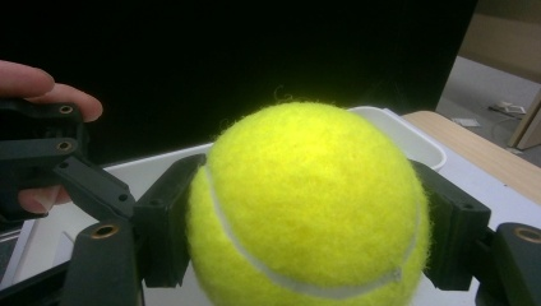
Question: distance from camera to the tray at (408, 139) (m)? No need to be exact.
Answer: Approximately 0.23 m.

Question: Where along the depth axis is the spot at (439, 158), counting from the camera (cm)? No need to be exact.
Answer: Approximately 20 cm.

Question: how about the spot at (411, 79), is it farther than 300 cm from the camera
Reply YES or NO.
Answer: NO.

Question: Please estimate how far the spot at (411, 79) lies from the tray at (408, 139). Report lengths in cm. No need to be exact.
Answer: Approximately 128 cm.

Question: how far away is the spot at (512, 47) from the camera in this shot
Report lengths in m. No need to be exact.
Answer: Approximately 1.29 m.

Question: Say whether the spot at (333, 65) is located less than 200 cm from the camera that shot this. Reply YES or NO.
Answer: YES.

